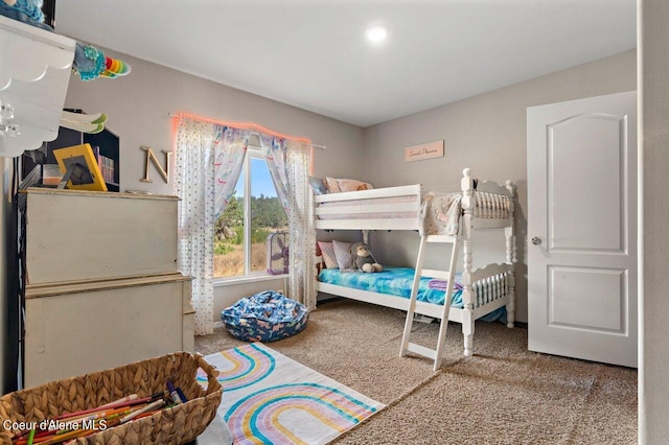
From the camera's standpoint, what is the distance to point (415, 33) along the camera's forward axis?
241 cm

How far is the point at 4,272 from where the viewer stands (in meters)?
1.19

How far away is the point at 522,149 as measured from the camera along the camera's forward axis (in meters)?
3.28

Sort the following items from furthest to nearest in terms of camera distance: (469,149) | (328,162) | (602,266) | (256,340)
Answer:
(328,162), (469,149), (256,340), (602,266)

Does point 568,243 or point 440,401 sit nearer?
point 440,401

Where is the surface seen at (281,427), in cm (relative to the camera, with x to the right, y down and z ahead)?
(-28, 108, 168)

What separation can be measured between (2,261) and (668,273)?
204 cm

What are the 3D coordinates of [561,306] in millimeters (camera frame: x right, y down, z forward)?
(1800, 666, 2520)

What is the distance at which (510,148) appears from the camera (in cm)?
336

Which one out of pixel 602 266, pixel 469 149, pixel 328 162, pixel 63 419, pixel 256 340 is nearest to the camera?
pixel 63 419

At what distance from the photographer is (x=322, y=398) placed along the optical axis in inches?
76.5

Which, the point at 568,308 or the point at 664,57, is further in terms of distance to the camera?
the point at 568,308

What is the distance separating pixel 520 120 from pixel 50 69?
12.1ft

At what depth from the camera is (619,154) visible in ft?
7.65

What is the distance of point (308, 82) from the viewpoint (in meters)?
3.25

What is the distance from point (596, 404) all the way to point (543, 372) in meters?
0.42

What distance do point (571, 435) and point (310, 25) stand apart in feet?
9.64

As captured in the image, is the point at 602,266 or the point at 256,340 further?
the point at 256,340

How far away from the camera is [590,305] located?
241cm

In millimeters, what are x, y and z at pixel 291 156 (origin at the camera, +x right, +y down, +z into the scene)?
(-528, -808, 3875)

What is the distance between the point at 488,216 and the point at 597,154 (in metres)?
0.88

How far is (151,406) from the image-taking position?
769 millimetres

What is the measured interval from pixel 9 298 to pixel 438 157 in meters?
3.87
